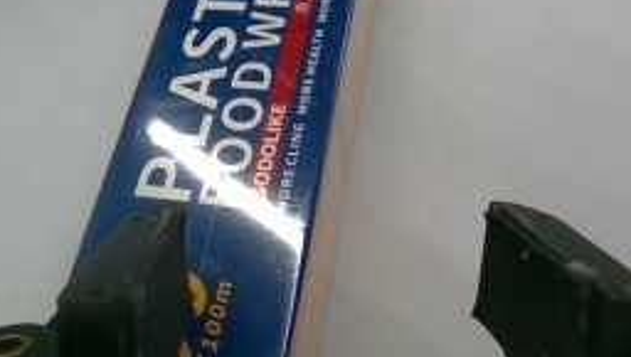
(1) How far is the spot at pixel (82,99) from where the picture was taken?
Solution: 8.0 inches
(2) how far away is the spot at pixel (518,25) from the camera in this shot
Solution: 7.9 inches
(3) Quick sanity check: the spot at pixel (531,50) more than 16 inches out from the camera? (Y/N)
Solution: N
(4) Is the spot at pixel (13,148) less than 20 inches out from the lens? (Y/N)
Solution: Y
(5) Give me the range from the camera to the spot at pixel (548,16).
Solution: 8.0 inches
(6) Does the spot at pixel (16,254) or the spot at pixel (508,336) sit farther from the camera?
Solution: The spot at pixel (16,254)
